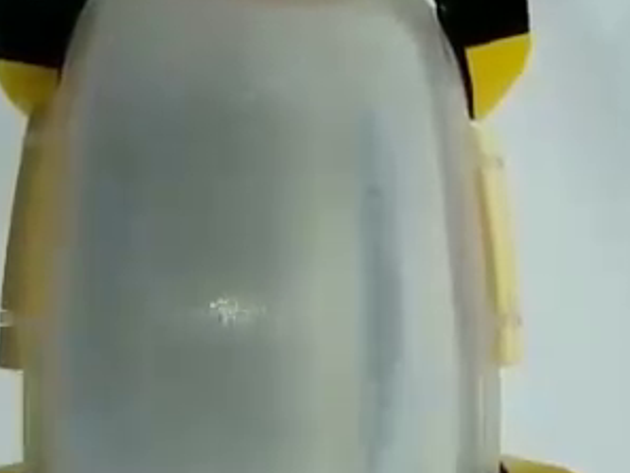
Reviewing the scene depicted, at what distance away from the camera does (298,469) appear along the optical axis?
0.456ft

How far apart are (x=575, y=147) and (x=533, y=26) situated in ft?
0.288

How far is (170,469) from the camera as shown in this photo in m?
0.129

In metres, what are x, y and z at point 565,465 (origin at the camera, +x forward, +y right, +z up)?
(0.174, 0.126, -0.108)

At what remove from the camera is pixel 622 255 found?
0.701ft

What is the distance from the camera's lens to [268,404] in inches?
5.71

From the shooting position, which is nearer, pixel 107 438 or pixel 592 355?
pixel 107 438

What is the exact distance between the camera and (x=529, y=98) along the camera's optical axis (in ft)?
0.734

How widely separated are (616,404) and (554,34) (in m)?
0.229

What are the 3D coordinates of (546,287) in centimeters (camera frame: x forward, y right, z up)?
(19.4, 11.1, -2.3)

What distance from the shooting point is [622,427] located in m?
0.187

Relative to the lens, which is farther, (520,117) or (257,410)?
(520,117)

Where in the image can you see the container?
(251, 306)

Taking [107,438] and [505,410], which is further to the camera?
[505,410]

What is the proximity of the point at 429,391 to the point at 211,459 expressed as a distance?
0.082 meters

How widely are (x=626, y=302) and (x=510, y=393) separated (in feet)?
0.331

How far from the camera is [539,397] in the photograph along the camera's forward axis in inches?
7.04

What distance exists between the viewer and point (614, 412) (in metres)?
0.188
